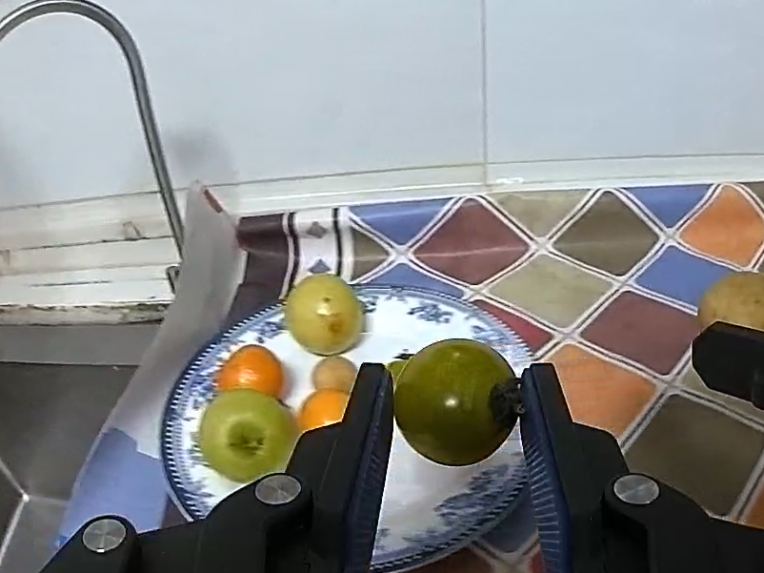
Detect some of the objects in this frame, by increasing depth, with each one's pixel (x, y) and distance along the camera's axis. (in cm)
1. green apple: [244, 435], 25.7 cm
2. orange fruit: [322, 407], 28.3 cm
3. orange fruit: [253, 367], 30.2 cm

